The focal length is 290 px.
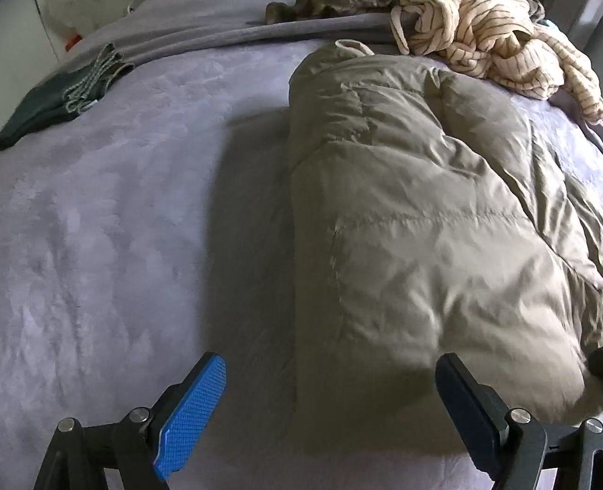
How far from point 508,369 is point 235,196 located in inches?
10.07

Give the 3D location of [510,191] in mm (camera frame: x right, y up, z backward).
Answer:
(126, 37, -142)

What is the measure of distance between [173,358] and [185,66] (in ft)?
1.587

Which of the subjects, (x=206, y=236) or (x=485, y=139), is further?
(x=206, y=236)

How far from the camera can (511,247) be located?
0.125m

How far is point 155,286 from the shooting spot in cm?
22.8

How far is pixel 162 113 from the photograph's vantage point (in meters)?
0.347

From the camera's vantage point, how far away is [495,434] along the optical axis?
0.053 m

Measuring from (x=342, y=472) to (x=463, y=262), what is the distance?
0.537 ft

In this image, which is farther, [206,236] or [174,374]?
[206,236]

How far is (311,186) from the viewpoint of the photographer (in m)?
0.171

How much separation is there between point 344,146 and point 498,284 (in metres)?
0.116

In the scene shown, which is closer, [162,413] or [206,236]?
[162,413]

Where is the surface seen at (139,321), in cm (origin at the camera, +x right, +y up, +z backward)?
(-14.1, -6.1, -21.4)

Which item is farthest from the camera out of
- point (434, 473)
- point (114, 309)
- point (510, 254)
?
point (114, 309)

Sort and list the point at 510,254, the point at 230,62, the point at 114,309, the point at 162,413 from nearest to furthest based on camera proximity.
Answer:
the point at 162,413
the point at 510,254
the point at 114,309
the point at 230,62

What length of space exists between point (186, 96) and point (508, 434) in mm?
476

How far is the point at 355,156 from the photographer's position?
0.160 meters

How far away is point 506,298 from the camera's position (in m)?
0.112

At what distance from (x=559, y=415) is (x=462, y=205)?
0.121m

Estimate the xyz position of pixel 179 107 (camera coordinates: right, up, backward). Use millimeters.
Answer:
(-175, 197, -351)

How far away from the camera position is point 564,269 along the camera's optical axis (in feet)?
0.401

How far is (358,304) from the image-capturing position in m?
0.126
